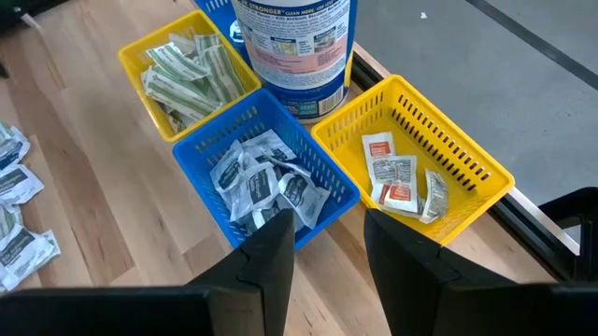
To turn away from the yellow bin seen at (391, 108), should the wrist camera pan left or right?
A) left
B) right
A
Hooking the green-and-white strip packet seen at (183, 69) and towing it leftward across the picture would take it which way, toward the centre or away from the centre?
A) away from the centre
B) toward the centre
A
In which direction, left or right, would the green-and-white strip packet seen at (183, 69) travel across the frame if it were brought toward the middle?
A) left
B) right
B
